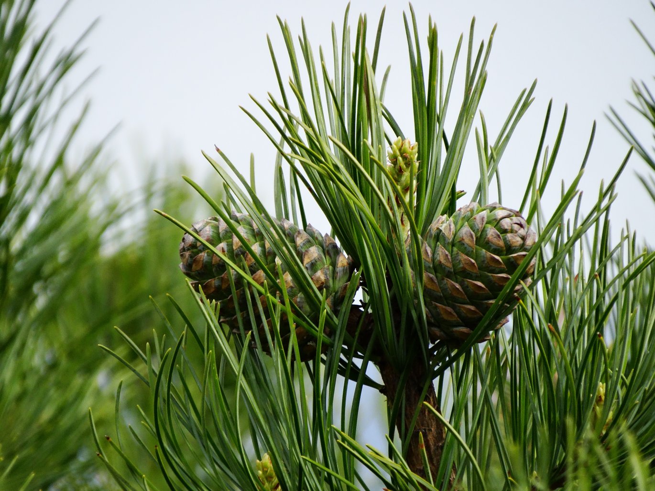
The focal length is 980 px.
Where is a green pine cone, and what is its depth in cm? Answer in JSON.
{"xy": [230, 247], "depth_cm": 40.4}
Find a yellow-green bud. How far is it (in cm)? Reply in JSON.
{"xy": [403, 172], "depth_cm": 42.4}
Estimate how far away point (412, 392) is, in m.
0.41
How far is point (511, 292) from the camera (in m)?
0.38
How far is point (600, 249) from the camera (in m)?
0.42
